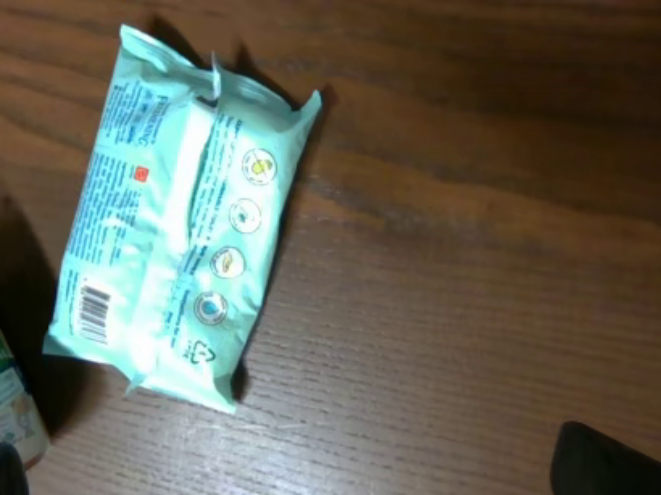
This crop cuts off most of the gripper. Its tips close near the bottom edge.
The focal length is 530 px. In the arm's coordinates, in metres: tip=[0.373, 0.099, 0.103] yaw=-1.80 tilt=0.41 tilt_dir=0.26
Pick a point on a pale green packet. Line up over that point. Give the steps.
Pale green packet: at (168, 260)
Spot straight below the gripper: (335, 357)
Gap right in the picture ≈ -0.061 m
Gap up in the picture ≈ 0.038 m
Picture right, in the arm's axes = (cos(yaw), sin(yaw)) = (cos(-1.80), sin(-1.80)) = (-0.227, -0.974)
Picture up, in the arm's axes = (-sin(yaw), cos(yaw)) = (0.974, -0.227)
Move = gap right × picture right + gap up × picture up = -0.061 × (-0.227, -0.974) + 0.038 × (0.974, -0.227) = (0.051, 0.051) m
Target = tip + move = (0.373, 0.099) + (0.051, 0.051) = (0.424, 0.150) m
Distance to move = √(0.051² + 0.051²) = 0.072 m
Lined up to begin with (within 0.02 m)? 0.072 ≥ 0.02, so no
